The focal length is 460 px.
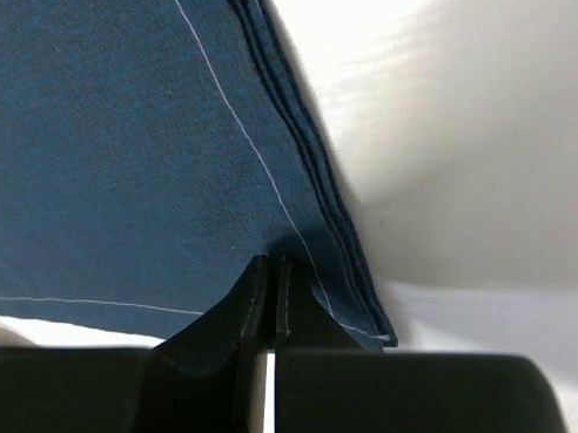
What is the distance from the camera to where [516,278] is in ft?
0.370

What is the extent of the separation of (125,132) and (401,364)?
0.131 metres

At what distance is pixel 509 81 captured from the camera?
0.086 m

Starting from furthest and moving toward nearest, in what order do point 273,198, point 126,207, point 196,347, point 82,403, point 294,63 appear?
point 126,207 → point 273,198 → point 294,63 → point 196,347 → point 82,403

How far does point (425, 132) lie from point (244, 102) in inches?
1.76

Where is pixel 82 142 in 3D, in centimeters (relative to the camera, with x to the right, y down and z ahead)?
(-7.0, -2.5, 15.7)

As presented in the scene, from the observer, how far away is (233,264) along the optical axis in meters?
0.158

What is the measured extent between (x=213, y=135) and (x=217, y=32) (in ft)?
0.095

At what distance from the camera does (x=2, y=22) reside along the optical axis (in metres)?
0.141

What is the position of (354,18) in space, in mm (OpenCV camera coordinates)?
(13, -40, 92)

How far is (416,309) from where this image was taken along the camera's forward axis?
0.135m

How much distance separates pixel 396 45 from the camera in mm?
92

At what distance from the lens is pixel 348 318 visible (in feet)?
0.474

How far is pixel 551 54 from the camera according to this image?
80 millimetres

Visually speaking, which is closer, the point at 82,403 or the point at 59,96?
the point at 82,403

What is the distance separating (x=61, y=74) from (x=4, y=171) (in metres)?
0.080

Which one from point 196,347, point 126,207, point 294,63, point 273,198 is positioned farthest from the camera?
point 126,207

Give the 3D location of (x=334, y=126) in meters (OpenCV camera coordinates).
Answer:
(0.011, -0.022, 0.110)

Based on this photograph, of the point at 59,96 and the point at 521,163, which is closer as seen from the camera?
the point at 521,163

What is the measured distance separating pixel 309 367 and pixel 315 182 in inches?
3.51

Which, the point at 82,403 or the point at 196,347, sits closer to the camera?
the point at 82,403

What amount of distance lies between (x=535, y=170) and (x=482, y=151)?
0.011 meters

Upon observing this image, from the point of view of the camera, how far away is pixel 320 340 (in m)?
0.082
